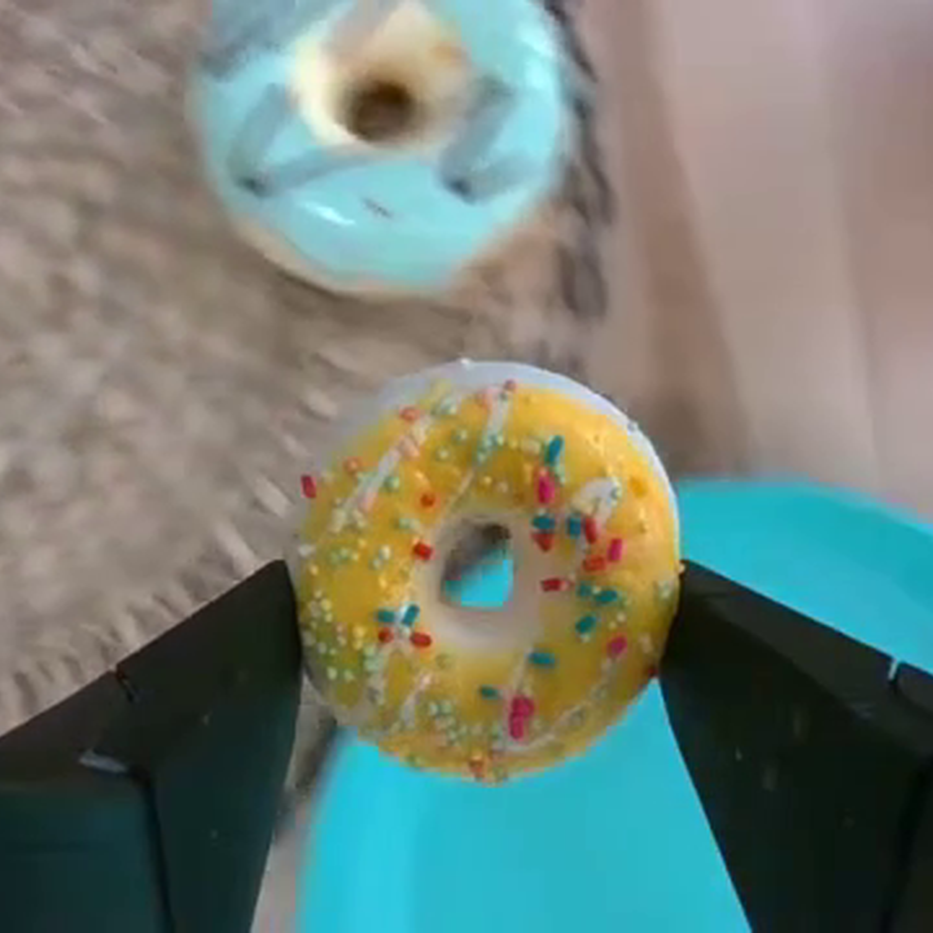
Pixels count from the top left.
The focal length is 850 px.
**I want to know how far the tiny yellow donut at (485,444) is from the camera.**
roughly 0.093 m

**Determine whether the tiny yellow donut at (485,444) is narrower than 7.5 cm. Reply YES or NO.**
YES

